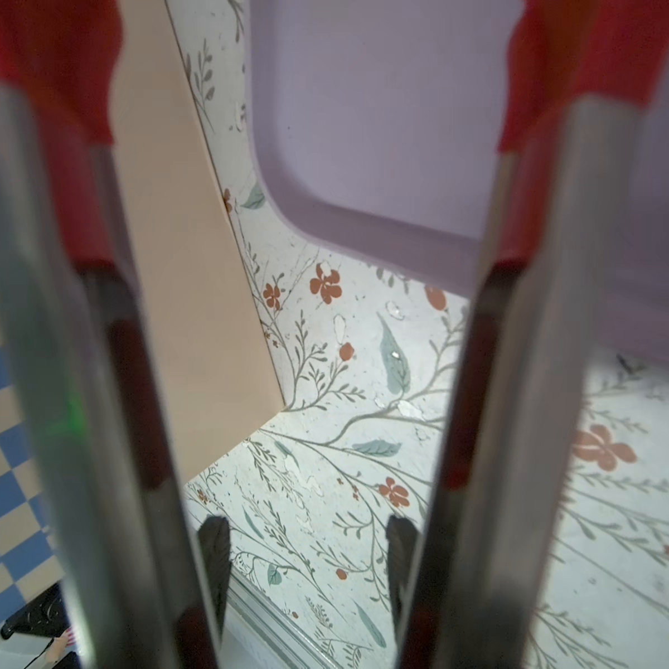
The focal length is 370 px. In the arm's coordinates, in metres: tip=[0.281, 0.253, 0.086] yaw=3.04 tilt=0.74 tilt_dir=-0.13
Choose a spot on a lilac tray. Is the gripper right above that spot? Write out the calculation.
Lilac tray: pixel (377, 87)
Where the gripper would land: (432, 401)
Error right in the picture: about -0.029 m
Error up in the picture: about 0.098 m
Picture right, in the arm's axes = (cos(yaw), sin(yaw)) = (cos(3.04), sin(3.04)) = (-0.995, 0.101)
Picture up, in the arm's axes = (-sin(yaw), cos(yaw)) = (-0.101, -0.995)
Move = error right * picture right + error up * picture up = -0.029 * (-0.995, 0.101) + 0.098 * (-0.101, -0.995) = (0.019, -0.100) m
New position = tip + move = (0.281, 0.253) + (0.019, -0.100) = (0.300, 0.153) m
Length of the move = sqrt(0.019^2 + (-0.100)^2) = 0.102 m
Lined up (within 0.02 m)? 0.102 >= 0.02, so no
